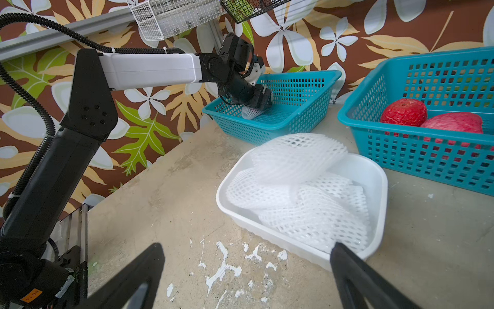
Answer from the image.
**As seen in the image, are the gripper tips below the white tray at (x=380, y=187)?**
Yes.

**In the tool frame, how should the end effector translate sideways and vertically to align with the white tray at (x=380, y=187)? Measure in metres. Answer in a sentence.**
You'd move 0.175 m to the right and 0.051 m down.

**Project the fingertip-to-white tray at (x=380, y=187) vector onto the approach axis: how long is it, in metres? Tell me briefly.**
About 0.125 m along the axis.

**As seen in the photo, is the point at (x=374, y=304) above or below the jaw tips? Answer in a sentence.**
The point at (x=374, y=304) appears below the jaw tips in the photo.

